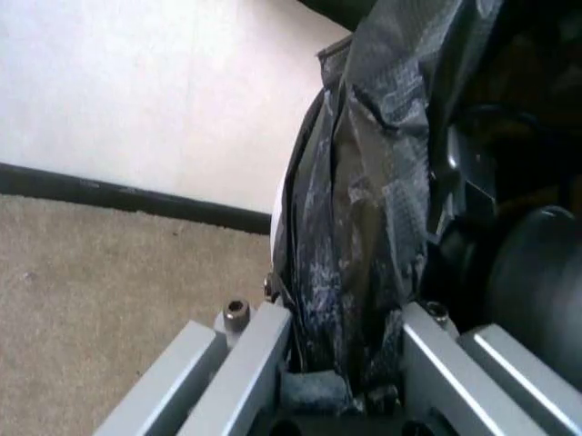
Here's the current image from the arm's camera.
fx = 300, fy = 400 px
Depth reading at the point at column 215, row 189? Answer in metres. A rough figure will do.
Answer:
0.61 m.
What's the depth to the point at column 198, row 61? Answer in metres. A rough figure will do.
Answer:
0.44 m.
Check whether the distance from the camera to the point at column 65, row 381 exceeds 0.65 m. True or false?
Answer:
False.
what depth is the point at column 88, row 342 at
Answer in metres. A rough figure will do.
Answer:
0.48 m.
